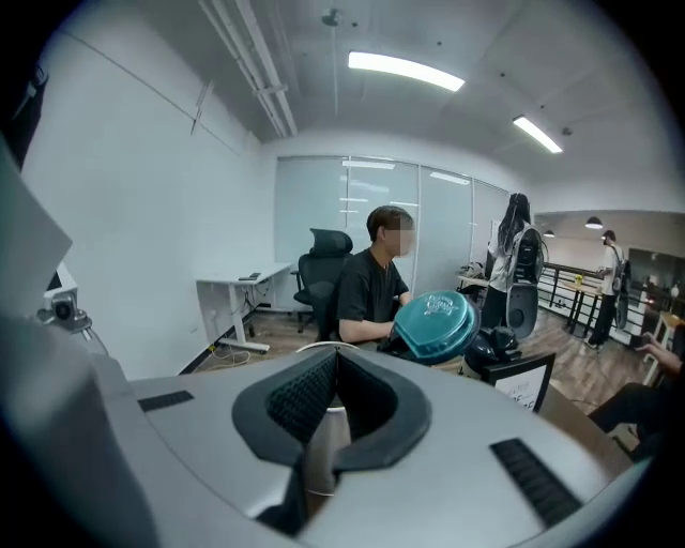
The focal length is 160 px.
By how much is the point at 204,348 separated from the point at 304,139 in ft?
10.084

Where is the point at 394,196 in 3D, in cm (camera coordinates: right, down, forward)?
(84.7, -112.5, 230.6)

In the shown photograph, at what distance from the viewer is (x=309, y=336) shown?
1.851m

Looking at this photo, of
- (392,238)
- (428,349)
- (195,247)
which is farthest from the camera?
(195,247)

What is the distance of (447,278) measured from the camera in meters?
2.453

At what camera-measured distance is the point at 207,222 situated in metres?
1.318

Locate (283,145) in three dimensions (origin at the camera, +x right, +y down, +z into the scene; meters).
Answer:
(-0.899, -1.985, 2.139)

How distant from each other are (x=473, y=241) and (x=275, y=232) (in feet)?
11.032

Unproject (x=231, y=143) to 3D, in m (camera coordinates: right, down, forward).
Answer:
(-1.305, -1.520, 1.451)

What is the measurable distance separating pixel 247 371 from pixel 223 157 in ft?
7.366

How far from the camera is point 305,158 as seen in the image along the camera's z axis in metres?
2.222

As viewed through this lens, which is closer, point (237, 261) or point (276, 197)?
point (237, 261)

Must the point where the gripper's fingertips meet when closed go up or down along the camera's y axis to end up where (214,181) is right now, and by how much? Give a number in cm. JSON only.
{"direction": "up", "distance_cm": 98.0}

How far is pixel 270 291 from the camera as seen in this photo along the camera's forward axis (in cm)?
242.3

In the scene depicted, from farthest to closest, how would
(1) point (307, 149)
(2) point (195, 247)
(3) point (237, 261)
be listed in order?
1. (1) point (307, 149)
2. (3) point (237, 261)
3. (2) point (195, 247)

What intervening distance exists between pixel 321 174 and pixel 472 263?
2554 millimetres

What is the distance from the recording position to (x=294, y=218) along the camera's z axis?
237.6 centimetres

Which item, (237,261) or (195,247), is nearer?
(195,247)

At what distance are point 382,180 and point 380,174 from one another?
0.303ft

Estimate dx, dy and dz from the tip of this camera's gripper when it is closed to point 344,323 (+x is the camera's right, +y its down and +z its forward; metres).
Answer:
(0.025, 0.161, 0.509)

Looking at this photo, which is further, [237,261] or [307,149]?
[307,149]

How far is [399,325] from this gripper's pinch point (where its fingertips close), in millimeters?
87

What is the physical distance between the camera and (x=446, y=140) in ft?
6.843

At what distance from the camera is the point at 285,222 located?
93.77 inches

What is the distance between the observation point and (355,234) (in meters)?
2.407

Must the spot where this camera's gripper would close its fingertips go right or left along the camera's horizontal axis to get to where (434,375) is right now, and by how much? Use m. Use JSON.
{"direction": "right", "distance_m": 0.058}

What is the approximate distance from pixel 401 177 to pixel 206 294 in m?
2.998
